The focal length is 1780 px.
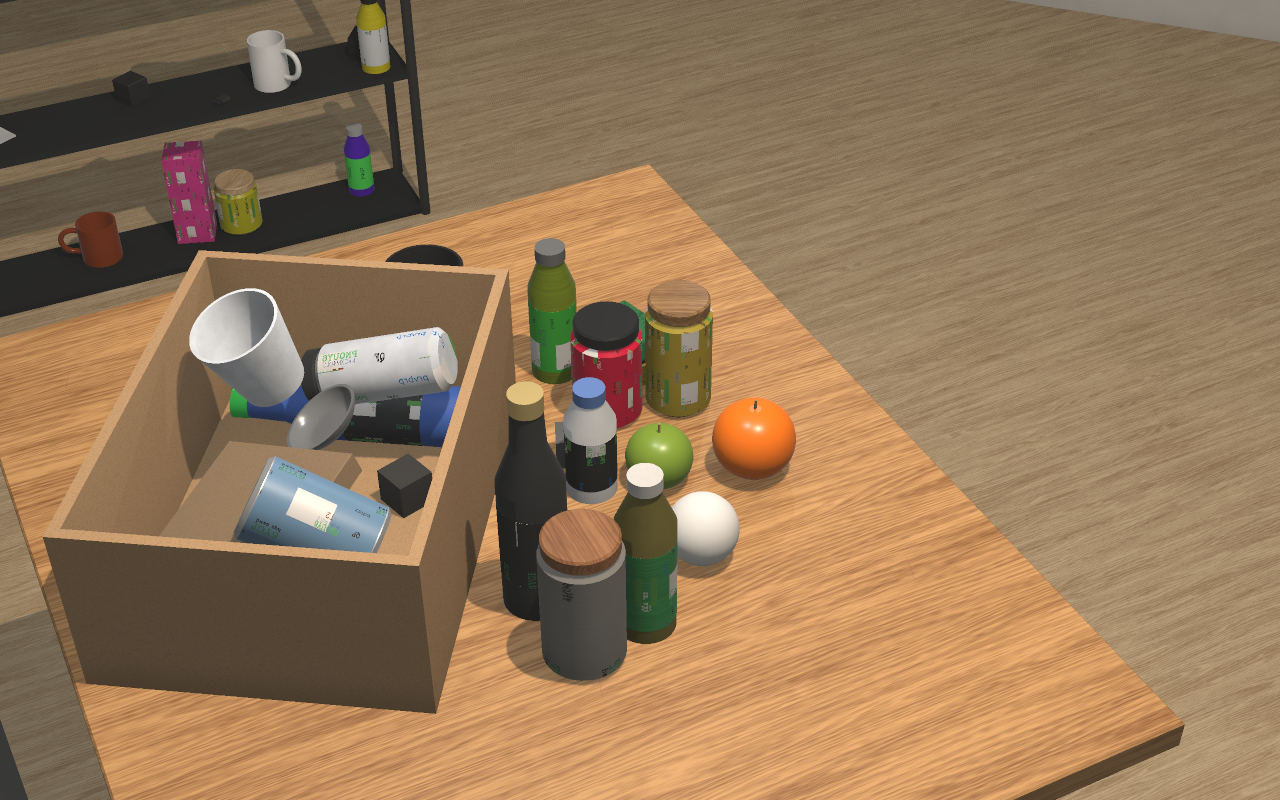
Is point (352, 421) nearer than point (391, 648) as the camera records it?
No

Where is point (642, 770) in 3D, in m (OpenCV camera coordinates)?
(0.002, 0.297, 1.428)

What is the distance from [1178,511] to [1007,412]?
1.081ft

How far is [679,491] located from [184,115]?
5.721 feet

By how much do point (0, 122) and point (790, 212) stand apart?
1.44 meters

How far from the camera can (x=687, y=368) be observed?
5.667ft

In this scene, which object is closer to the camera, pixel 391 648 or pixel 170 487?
pixel 391 648

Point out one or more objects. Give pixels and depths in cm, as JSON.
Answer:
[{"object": "jar", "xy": [678, 348], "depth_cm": 171.1}]

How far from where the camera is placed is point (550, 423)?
5.795 ft

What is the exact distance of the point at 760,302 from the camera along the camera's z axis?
1.92m

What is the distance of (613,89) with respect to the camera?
3.77 meters

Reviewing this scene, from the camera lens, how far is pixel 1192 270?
324.4 cm

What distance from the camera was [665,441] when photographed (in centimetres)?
165.5

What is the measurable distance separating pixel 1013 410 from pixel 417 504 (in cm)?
151.9

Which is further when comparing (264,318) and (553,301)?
(553,301)

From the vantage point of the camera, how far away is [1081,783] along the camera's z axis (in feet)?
4.73

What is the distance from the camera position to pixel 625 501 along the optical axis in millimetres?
1463

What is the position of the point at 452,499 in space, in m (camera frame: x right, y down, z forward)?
(-0.156, 0.083, 1.482)
